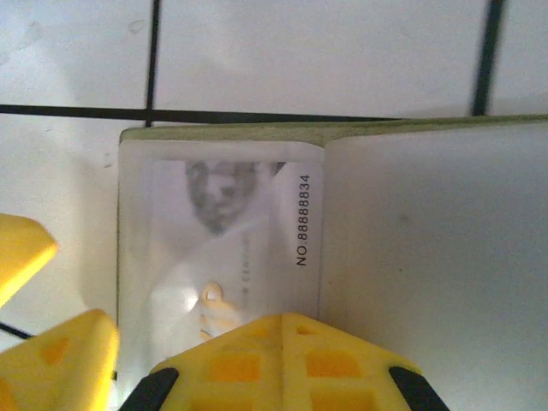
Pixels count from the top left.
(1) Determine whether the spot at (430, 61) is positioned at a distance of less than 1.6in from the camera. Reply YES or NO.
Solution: NO
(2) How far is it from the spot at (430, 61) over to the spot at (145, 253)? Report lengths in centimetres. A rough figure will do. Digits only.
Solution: 10
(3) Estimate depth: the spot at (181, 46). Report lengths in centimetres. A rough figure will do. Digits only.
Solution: 11
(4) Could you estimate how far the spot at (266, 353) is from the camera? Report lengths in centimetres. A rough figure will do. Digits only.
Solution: 7
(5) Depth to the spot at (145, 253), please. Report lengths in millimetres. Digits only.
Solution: 114
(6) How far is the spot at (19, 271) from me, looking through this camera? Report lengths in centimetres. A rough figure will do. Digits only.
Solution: 10
